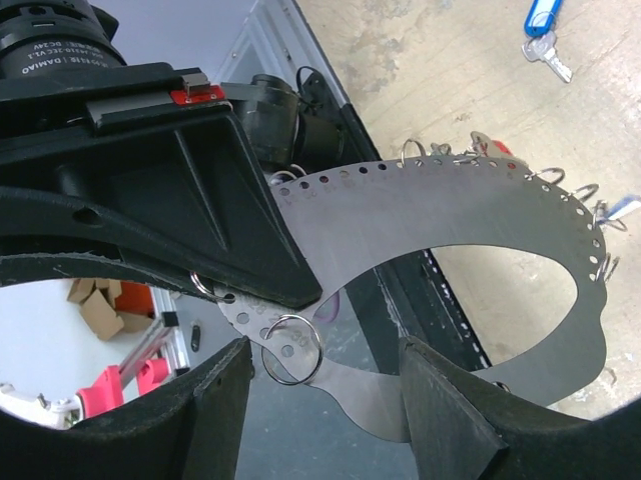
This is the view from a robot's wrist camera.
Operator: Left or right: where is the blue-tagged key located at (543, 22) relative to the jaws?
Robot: right
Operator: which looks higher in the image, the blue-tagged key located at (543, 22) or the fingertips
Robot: the blue-tagged key located at (543, 22)
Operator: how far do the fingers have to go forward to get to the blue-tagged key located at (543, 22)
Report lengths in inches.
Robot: ~11 inches
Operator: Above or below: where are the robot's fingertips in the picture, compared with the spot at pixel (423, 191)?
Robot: below
